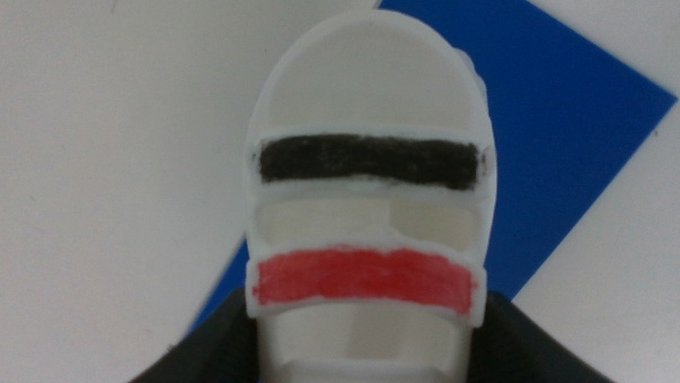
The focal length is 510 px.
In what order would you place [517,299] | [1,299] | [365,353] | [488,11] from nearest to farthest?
[365,353] < [488,11] < [517,299] < [1,299]

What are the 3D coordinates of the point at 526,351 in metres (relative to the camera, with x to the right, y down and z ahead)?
(0.032, 0.027, 0.088)

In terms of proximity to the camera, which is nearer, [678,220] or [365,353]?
[365,353]

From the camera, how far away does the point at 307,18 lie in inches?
6.93

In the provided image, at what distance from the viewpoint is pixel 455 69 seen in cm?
17.4

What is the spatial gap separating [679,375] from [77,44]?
252 millimetres

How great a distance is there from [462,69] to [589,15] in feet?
0.137

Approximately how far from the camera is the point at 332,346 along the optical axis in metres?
0.092

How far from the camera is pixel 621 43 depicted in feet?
0.542

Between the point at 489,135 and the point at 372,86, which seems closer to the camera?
the point at 372,86

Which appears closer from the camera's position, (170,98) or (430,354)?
(430,354)

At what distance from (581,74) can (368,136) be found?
11.1cm

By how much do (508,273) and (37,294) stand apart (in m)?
0.195

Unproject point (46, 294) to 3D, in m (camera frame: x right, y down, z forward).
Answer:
(-0.125, 0.044, 0.218)

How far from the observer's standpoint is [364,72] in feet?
0.330

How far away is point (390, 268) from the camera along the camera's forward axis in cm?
9.0

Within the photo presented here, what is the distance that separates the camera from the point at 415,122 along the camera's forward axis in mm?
95

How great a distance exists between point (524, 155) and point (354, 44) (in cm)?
9.9

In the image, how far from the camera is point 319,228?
0.094m

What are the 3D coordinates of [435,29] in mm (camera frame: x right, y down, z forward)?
(33, -55, 177)

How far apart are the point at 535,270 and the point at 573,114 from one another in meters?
0.057

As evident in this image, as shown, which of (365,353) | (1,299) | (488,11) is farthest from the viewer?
(1,299)

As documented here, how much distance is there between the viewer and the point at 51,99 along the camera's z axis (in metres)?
0.193
